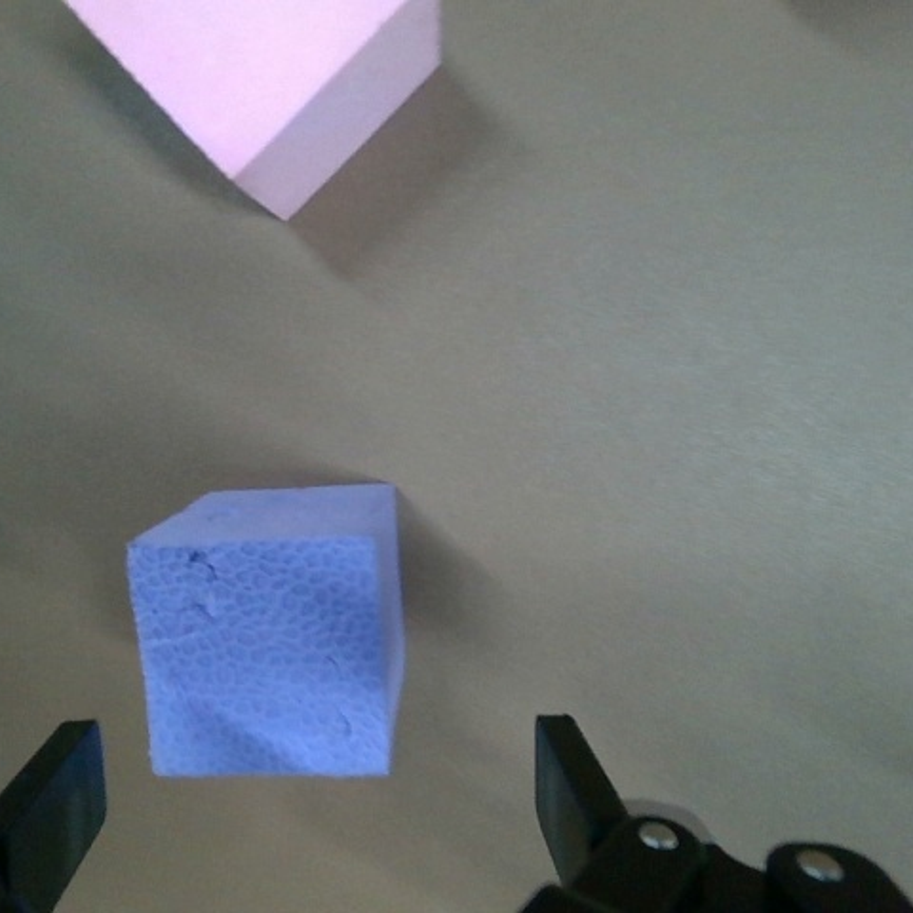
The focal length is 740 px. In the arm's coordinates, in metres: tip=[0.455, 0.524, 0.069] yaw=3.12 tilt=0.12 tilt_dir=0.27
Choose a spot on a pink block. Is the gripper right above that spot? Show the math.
Pink block: at (278, 86)
Where the gripper would land: (322, 723)
Error right in the picture ≈ -0.008 m
Error up in the picture ≈ 0.138 m
Picture right, in the arm's axes = (cos(yaw), sin(yaw)) = (cos(3.12), sin(3.12)) = (-1.000, 0.022)
Picture up, in the arm's axes = (-sin(yaw), cos(yaw)) = (-0.022, -1.000)
Move = error right × picture right + error up × picture up = -0.008 × (-1.000, 0.022) + 0.138 × (-0.022, -1.000) = (0.005, -0.138) m
Goal = tip + move = (0.455, 0.524) + (0.005, -0.138) = (0.460, 0.386) m
Length of the move = √(0.005² + (-0.138)²) = 0.138 m
Lined up (within 0.02 m)? 0.138 ≥ 0.02, so no
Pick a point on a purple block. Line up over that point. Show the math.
Purple block: at (265, 590)
Where the gripper would land: (322, 723)
Error right in the picture ≈ -0.013 m
Error up in the picture ≈ 0.032 m
Picture right, in the arm's axes = (cos(yaw), sin(yaw)) = (cos(3.12), sin(3.12)) = (-1.000, 0.022)
Picture up, in the arm's axes = (-sin(yaw), cos(yaw)) = (-0.022, -1.000)
Move = error right × picture right + error up × picture up = -0.013 × (-1.000, 0.022) + 0.032 × (-0.022, -1.000) = (0.012, -0.032) m
Goal = tip + move = (0.455, 0.524) + (0.012, -0.032) = (0.467, 0.492) m
Length of the move = √(0.012² + (-0.032)²) = 0.034 m
Lined up to begin with (within 0.02 m)? 0.034 ≥ 0.02, so no
